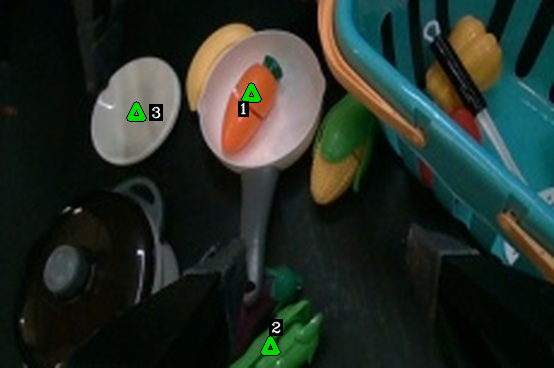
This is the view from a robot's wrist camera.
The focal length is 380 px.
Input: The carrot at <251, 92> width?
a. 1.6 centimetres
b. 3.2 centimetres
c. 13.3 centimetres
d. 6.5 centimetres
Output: b
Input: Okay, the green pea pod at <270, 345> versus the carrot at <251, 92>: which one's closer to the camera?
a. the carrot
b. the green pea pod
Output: b
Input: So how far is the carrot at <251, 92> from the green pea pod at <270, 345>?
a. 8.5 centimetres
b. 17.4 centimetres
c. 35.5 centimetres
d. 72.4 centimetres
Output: b
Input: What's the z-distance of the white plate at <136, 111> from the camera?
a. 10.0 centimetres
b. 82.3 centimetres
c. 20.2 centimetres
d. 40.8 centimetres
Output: d
